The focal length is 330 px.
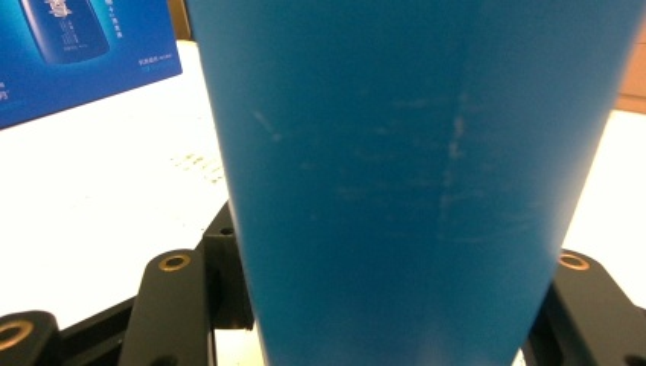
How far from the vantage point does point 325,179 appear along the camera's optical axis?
0.043 meters

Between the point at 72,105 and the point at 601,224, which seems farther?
the point at 72,105

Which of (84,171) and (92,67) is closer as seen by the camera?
(84,171)

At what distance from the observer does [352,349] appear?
6.1 centimetres

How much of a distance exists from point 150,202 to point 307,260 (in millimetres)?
207

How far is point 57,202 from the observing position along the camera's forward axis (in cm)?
22.5

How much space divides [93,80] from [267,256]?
430 mm

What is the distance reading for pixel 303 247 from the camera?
0.163 ft

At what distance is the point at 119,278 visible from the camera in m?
0.170

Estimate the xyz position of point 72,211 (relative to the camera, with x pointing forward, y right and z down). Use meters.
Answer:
(0.216, -0.165, 0.019)

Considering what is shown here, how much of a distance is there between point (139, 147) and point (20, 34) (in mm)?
171

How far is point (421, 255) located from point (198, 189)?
0.692 ft

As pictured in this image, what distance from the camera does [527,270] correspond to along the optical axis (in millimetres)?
53

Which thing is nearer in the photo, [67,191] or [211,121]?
[67,191]

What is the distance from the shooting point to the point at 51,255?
184 millimetres

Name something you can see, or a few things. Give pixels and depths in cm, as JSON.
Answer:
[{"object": "bottle", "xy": [412, 183], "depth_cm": 4.2}]

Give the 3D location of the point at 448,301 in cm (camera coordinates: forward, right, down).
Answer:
(5.3, 2.0, 1.9)

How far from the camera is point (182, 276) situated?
0.071 meters
